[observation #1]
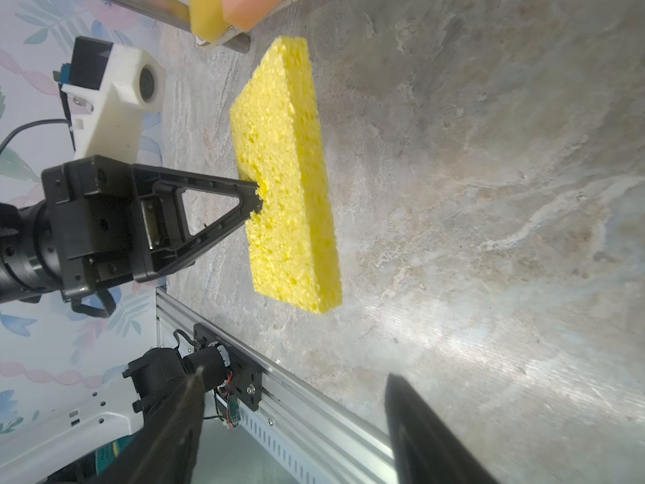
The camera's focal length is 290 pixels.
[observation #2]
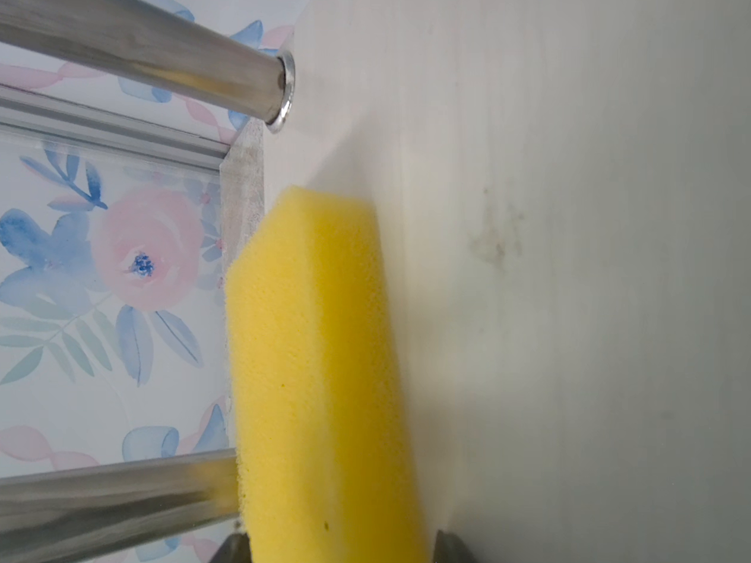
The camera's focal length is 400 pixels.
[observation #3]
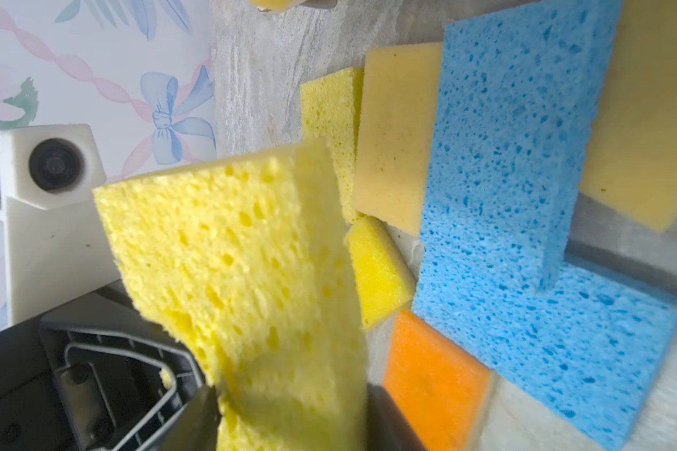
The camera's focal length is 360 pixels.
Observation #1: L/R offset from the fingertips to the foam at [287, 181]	0.2 cm to the left
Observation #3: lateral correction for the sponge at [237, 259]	1.0 cm to the left
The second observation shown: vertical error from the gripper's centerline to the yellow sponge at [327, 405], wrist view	2.5 cm up
